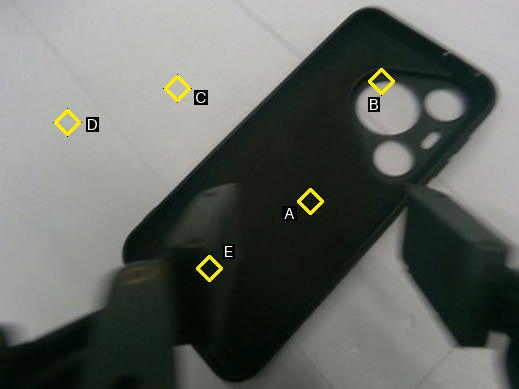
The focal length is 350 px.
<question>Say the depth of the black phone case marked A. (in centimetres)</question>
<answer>15.5</answer>
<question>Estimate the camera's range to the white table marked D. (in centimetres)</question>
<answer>19.1</answer>
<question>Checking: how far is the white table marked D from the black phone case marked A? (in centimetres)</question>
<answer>13.4</answer>
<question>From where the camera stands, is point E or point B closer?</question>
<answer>point E</answer>
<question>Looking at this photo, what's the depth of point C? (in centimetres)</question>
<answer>18.5</answer>
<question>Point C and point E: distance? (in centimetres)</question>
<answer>13.4</answer>
